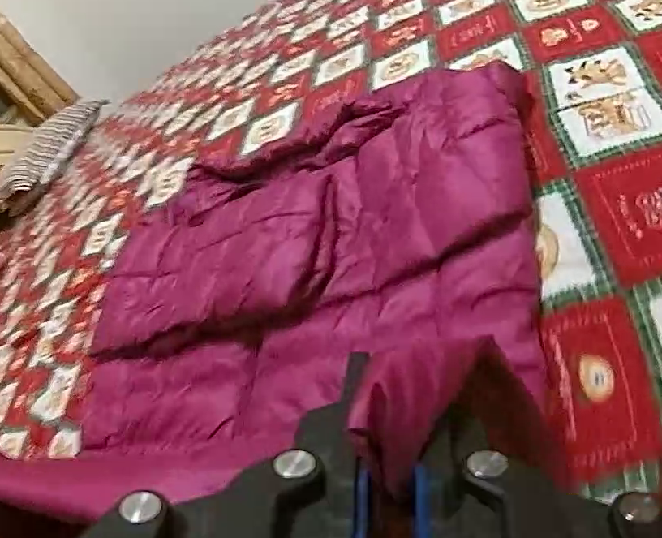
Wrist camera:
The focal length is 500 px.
Depth-wise, of the spot at <656, 247> and the spot at <364, 220>, the nearer is the spot at <656, 247>.
The estimated depth of the spot at <647, 36> from the camera is 34.0 cm.
The spot at <270, 35> has a depth from the camera of 99.8 cm.
